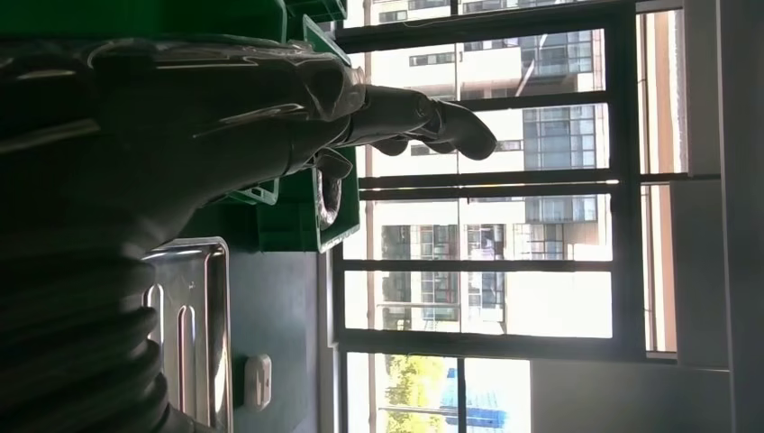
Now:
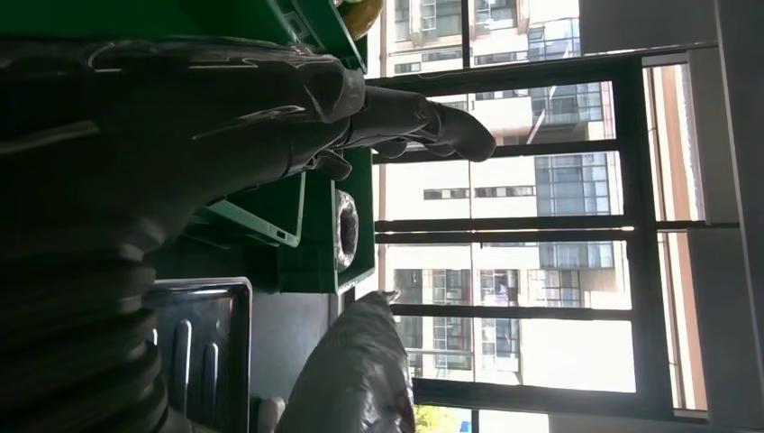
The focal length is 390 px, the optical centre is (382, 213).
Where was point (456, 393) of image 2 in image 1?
[442, 343]
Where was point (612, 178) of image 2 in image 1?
[599, 131]
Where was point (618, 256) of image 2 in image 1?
[602, 209]
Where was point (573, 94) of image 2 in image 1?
[563, 44]
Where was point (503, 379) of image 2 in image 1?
[488, 329]
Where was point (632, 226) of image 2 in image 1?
[616, 180]
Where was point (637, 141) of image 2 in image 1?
[626, 93]
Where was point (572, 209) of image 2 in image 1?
[559, 163]
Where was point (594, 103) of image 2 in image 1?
[584, 53]
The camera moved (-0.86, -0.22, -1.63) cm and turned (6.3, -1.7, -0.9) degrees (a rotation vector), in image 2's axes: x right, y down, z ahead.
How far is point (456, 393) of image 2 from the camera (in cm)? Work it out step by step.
Match in image 1: (442, 343)
Lens distortion: small
Corrected for the turn = (442, 343) rotated by (-6.3, 1.7, 0.9) degrees = (454, 395)
Parallax in x = 454 − 456 = -2 px, too small to triangulate
Estimated depth ≈ 196.8 cm
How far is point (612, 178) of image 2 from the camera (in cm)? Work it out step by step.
Match in image 1: (599, 131)
Lens distortion: small
Corrected for the turn = (599, 131) rotated by (-6.3, 1.7, 0.9) degrees = (612, 177)
Parallax in y = 177 − 178 = -1 px, too small to triangulate
Estimated depth ≈ 182.8 cm
